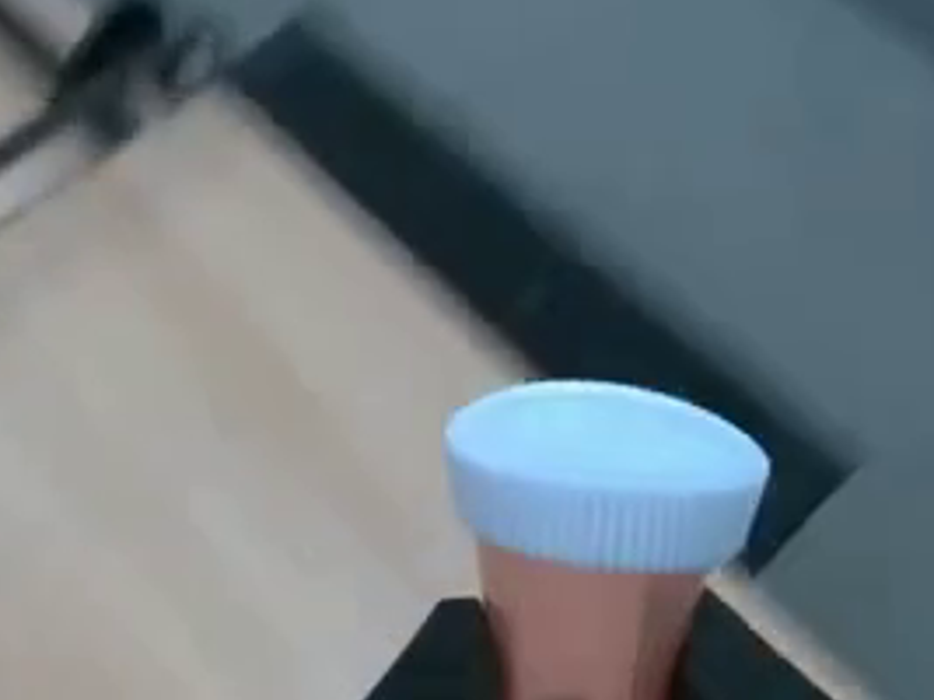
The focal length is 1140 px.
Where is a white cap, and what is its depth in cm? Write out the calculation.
Position in the image: (599, 477)
Edges: (446, 456), (765, 496)
Size in pixels = sqrt((765 - 446)^2 + (496 - 456)^2) = 321 px
Actual size: about 2.6 cm
Distance = focal length * actual size / size in pixels = 1140 * 2.6 / 321 = 9.2 cm
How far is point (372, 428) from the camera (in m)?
0.365
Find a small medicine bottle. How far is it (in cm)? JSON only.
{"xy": [568, 691], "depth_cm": 9.2}
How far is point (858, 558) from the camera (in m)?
1.349
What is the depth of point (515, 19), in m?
1.678
